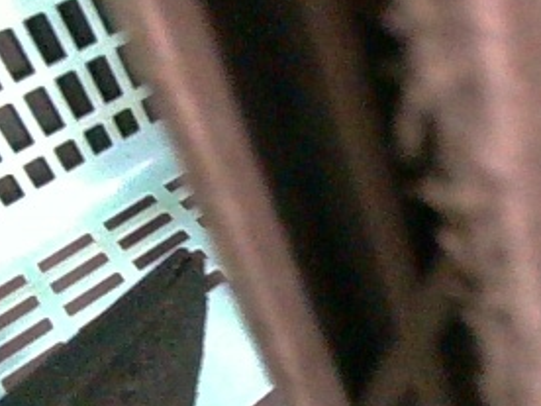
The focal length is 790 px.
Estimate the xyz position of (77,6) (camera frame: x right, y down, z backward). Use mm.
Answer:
(-79, -81, -332)

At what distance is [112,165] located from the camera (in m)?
0.37

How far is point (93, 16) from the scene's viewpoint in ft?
1.10

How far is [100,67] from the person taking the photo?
347 millimetres

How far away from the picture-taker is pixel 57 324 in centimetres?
33.2

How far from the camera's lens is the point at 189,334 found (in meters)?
0.10

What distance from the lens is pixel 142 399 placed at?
8.7cm

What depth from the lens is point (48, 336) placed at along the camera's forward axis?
32.9 centimetres

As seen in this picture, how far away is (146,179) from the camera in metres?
0.38

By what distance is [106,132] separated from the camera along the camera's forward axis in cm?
36.0
